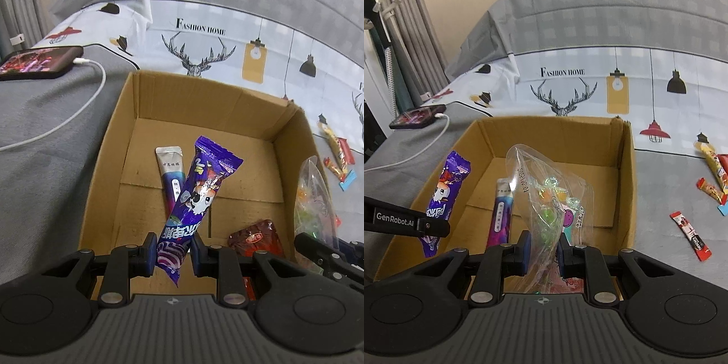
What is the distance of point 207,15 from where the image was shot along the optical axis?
39.0 centimetres

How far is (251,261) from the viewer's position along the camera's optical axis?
9.1cm

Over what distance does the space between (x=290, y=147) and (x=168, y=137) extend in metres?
0.207

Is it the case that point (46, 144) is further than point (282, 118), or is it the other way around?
point (282, 118)

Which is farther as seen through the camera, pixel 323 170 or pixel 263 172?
pixel 263 172

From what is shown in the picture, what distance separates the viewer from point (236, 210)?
0.300m

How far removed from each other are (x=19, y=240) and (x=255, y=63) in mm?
593

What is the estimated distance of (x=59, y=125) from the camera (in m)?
0.180

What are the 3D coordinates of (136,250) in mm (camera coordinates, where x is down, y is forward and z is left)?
(34, 100, 23)

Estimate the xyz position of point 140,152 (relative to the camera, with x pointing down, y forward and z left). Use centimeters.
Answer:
(-4.6, 31.5, 6.4)

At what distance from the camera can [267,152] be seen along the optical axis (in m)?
0.357

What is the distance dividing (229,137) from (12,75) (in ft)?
1.199

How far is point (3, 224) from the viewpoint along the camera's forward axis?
13.3cm

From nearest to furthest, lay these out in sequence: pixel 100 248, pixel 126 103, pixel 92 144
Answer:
1. pixel 100 248
2. pixel 92 144
3. pixel 126 103

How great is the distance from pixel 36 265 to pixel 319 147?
1.900 ft

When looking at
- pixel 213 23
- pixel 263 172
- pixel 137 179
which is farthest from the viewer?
pixel 213 23

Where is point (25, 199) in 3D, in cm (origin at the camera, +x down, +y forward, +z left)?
(1.5, 15.6, 14.9)

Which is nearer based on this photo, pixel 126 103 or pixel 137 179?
pixel 126 103

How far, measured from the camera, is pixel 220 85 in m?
0.281

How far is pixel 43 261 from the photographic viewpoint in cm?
15.8

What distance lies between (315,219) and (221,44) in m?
0.484

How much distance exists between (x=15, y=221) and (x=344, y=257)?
0.900 feet

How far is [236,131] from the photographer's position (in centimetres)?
36.1
